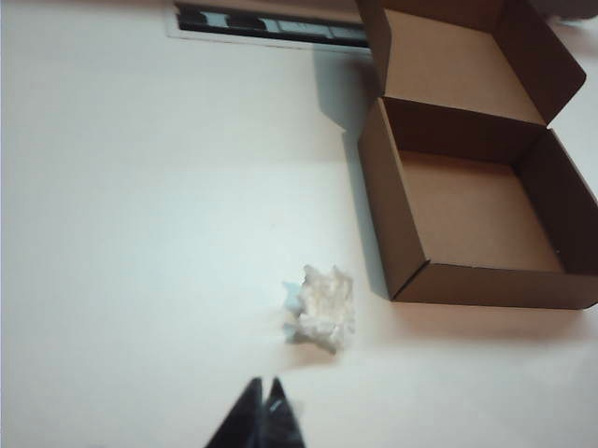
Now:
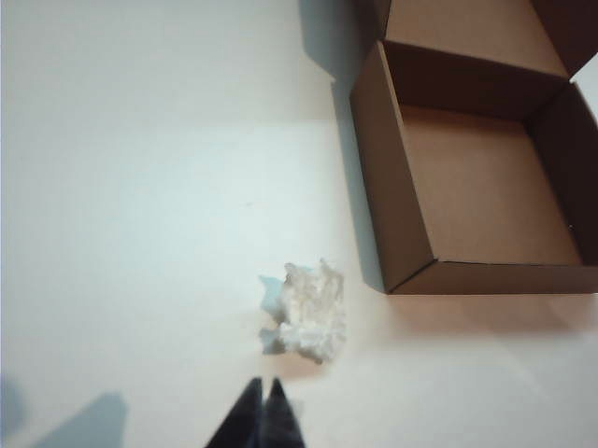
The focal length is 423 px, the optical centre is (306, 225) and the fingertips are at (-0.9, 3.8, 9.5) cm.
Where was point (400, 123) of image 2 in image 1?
[396, 158]
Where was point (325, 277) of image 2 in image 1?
[337, 281]
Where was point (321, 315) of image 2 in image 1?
[334, 311]
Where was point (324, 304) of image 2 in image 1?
[337, 303]
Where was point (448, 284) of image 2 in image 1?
[443, 290]
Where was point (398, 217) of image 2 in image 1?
[397, 232]
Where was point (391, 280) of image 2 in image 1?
[394, 288]
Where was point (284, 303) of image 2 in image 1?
[303, 299]
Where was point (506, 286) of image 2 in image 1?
[497, 294]
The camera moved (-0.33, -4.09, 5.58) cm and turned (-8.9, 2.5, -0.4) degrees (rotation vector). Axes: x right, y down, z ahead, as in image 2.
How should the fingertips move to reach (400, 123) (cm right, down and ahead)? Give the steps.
In image 1: (396, 158)
Lens distortion: small
Without the rotation = (396, 158) rotated by (8.9, -2.5, 0.4) degrees = (381, 90)
Parallax in y = 90 - 123 = -33 px
Pixels from centre = 90 - 225 = -135 px
Depth = (focal length * move down - pixels from centre * move ahead) / parallax = (423 * (-4.09) - (-135) * 5.58) / (-33) = (-1730.07 - (-753.3)) / (-33) = -976.77 / (-33) = 29.6 cm
Right of the camera = (x - centre x) * depth / focal length = (400 - 306) * 29.6 / 423 = 6.6 cm
Down from the camera = (y - centre y) * depth / focal length = (123 - 225) * 29.6 / 423 = -7.1 cm
From the fingertips = (right, down, depth) - fingertips = (6.6, -7.1, 29.6) - (-0.9, 3.8, 9.5) = (7.5, -10.9, 20.1) cm
Would closing now pinch that exact spot? no
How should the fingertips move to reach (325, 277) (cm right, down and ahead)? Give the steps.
In image 1: (337, 281)
Lens distortion: small
Without the rotation = (337, 281) rotated by (8.9, -2.5, 0.4) degrees = (318, 215)
Parallax in y = 215 - 277 = -62 px
Pixels from centre = 215 - 225 = -10 px
Depth = (focal length * move down - pixels from centre * move ahead) / parallax = (423 * (-4.09) - (-10) * 5.58) / (-62) = (-1730.07 - (-55.8)) / (-62) = -1674.27 / (-62) = 27.0 cm
Right of the camera = (x - centre x) * depth / focal length = (325 - 306) * 27.0 / 423 = 1.2 cm
Down from the camera = (y - centre y) * depth / focal length = (277 - 225) * 27.0 / 423 = 3.3 cm
From the fingertips = (right, down, depth) - fingertips = (1.2, 3.3, 27.0) - (-0.9, 3.8, 9.5) = (2.1, -0.5, 17.5) cm
Would closing now pinch that exact spot? no
